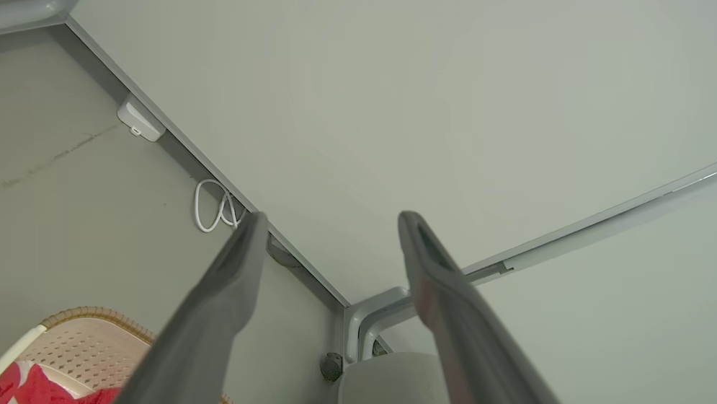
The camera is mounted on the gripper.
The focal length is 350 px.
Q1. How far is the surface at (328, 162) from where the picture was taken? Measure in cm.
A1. 75.0 cm

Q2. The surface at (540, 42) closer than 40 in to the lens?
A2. yes

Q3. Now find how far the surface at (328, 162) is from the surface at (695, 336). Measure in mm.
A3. 1120 mm

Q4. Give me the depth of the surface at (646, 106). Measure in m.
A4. 0.651 m

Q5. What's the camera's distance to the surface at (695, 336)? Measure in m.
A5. 0.966 m

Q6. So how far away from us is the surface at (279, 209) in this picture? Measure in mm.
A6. 827 mm

